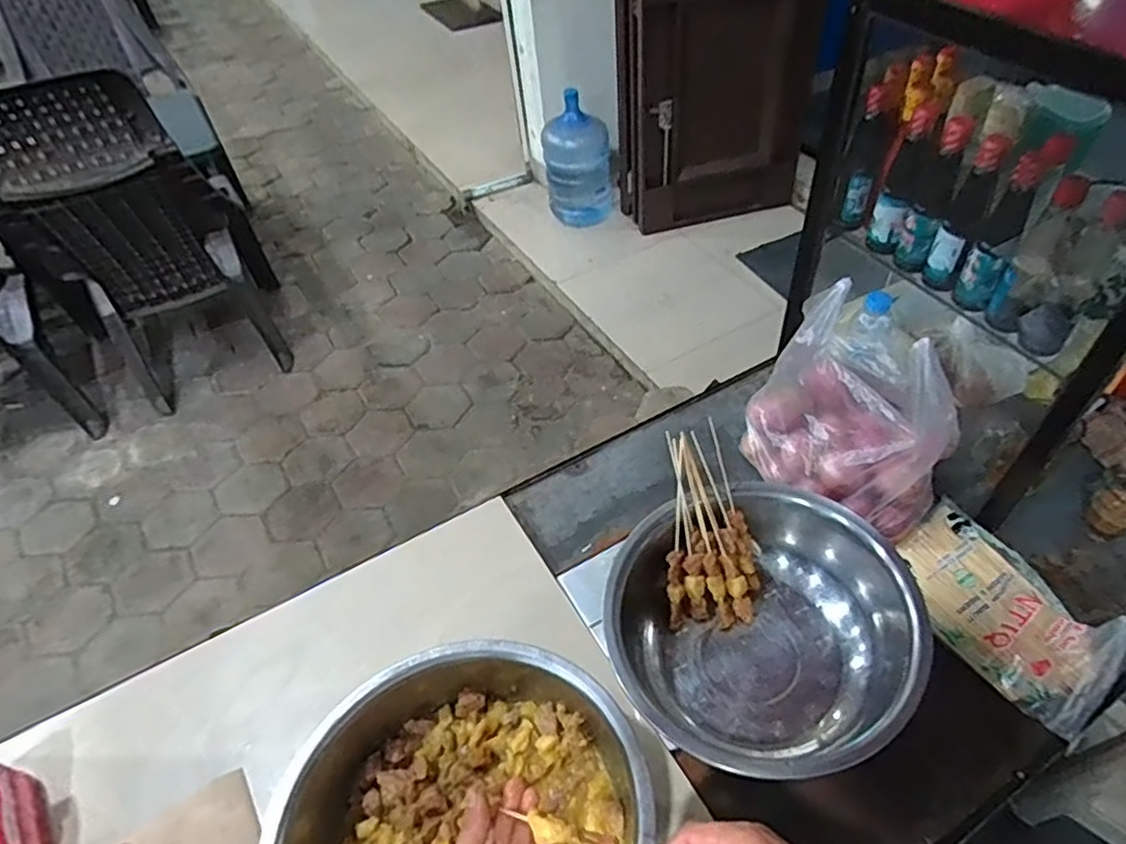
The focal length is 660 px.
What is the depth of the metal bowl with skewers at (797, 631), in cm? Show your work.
Opposite edges: (632, 529), (901, 732)
Physical span ≈ 33.4 cm
Span in the image = sqrt((901 - 632)^2 + (732 - 529)^2) = 337 px
Depth = focal length * physical span / span in the image = 660 * 33.4 / 337 = 65.4 cm
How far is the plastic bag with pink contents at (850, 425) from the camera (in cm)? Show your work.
Opposite edges: (886, 291), (792, 487)
Physical span ≈ 25.1 cm
Span in the image = sqrt((886 - 792)^2 + (487 - 291)^2) = 217 px
Depth = focal length * physical span / span in the image = 660 * 25.1 / 217 = 76.3 cm
